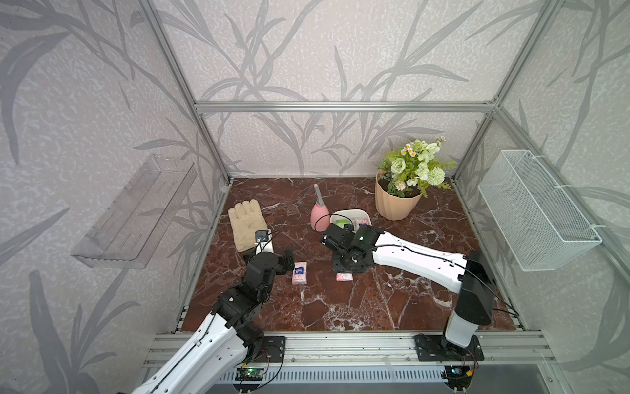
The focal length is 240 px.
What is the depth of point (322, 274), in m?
0.908
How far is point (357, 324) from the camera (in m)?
0.799
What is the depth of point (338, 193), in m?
1.164
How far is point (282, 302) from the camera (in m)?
0.842
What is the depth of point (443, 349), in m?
0.720
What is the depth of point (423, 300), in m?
0.850
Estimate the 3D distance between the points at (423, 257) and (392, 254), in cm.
6.1
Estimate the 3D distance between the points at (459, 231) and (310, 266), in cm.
64.3
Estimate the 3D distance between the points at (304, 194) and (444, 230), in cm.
64.9
